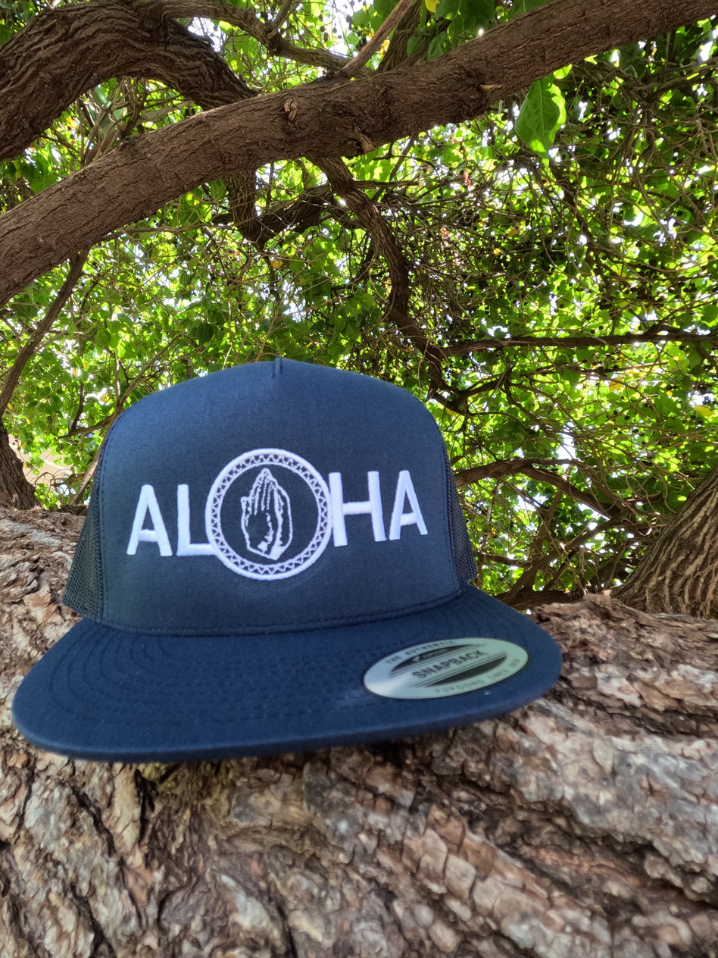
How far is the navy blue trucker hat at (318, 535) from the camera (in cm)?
27.2
